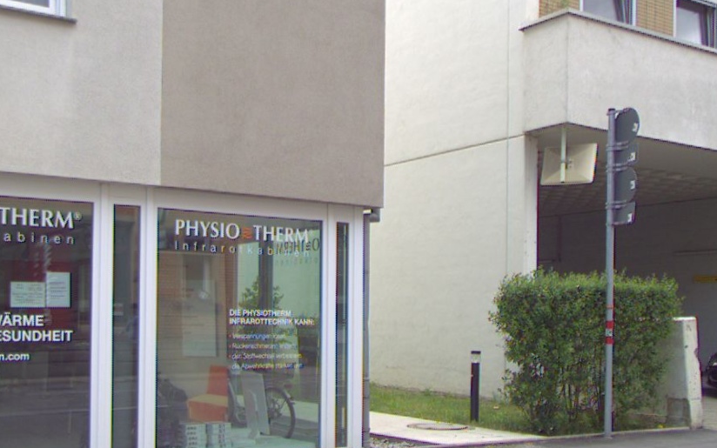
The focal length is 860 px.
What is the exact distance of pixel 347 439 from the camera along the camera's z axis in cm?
905

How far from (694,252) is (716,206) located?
112 centimetres

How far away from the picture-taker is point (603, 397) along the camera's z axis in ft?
40.2

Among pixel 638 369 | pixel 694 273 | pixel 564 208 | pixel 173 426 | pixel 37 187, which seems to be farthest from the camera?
pixel 564 208

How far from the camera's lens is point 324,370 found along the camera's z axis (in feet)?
29.2

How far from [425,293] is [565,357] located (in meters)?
5.15

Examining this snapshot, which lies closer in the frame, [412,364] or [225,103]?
[225,103]

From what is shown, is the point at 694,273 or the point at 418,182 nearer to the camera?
the point at 418,182

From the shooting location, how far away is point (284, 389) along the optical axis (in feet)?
31.1

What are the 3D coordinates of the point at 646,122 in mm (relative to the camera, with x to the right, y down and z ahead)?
(4501, -1516, 14321)

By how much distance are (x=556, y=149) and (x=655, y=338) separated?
10.7 feet

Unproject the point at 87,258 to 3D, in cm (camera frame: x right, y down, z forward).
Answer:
(-243, 29, 745)

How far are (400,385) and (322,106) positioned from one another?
7303 millimetres

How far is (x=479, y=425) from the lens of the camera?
1020 centimetres

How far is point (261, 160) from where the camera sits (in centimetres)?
840

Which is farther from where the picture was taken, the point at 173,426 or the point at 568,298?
the point at 568,298

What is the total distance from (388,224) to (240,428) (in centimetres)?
778

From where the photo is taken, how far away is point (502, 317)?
10578 mm

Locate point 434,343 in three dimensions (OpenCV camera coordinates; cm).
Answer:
(131, 203, 1521)

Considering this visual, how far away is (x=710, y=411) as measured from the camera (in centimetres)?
1267

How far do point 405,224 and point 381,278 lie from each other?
3.98ft

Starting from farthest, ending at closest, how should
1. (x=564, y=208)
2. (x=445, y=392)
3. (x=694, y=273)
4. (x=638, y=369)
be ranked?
(x=564, y=208) > (x=694, y=273) > (x=445, y=392) > (x=638, y=369)

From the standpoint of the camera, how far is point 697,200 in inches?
835
